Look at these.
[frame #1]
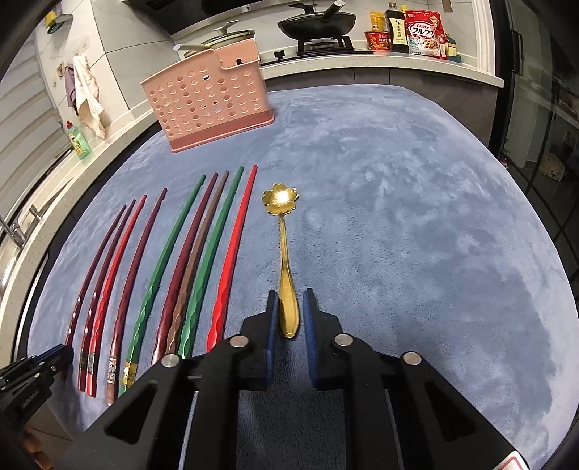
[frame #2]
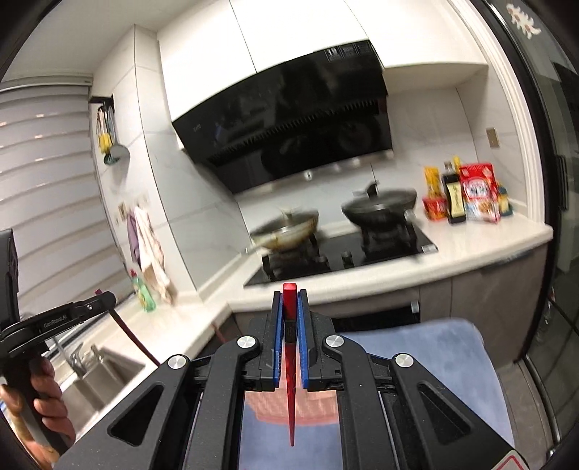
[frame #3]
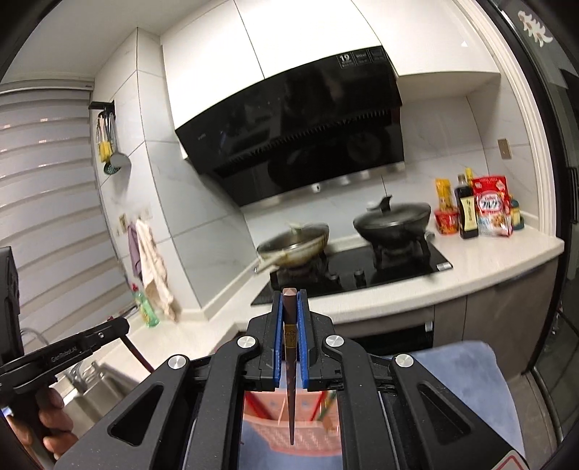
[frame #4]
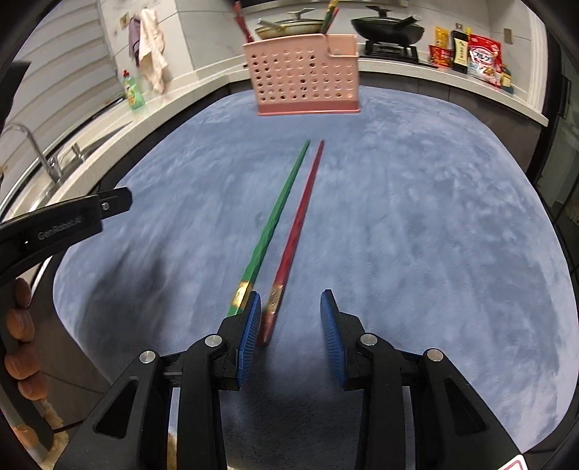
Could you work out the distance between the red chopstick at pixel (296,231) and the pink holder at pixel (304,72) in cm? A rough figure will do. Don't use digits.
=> Twenty-nine centimetres
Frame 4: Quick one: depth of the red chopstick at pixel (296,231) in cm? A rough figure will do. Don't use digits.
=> Seventeen centimetres
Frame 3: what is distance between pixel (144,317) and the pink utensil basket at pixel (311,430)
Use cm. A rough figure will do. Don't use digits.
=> Ninety-seven centimetres
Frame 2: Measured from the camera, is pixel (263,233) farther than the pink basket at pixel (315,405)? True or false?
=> True
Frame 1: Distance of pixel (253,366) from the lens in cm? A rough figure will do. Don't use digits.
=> Seven centimetres
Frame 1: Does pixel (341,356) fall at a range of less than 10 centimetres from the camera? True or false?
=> True
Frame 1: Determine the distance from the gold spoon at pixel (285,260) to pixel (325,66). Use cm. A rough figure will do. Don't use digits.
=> Sixty-seven centimetres
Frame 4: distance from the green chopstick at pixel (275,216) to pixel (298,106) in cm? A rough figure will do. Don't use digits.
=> Twenty-six centimetres
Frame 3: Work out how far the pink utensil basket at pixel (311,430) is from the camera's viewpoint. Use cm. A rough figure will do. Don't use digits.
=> Twenty-four centimetres
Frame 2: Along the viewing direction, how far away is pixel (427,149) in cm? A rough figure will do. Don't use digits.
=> Ninety-five centimetres
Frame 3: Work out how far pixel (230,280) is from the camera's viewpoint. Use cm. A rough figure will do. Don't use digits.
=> One hundred four centimetres
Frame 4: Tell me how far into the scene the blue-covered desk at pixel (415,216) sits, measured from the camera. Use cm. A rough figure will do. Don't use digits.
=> Seventeen centimetres
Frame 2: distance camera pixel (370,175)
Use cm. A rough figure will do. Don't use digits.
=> One hundred eight centimetres
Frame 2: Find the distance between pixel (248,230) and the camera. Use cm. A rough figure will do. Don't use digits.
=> One hundred thirty-seven centimetres
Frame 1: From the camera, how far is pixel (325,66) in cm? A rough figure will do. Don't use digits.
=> Fifty-two centimetres
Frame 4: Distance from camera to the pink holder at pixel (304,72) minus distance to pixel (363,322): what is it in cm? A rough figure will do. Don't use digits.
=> Fifteen centimetres
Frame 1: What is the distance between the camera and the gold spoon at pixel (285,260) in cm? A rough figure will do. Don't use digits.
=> Fourteen centimetres
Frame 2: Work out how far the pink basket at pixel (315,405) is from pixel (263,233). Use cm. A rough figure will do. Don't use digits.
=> Seventy centimetres
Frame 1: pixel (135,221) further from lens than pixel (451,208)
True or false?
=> True
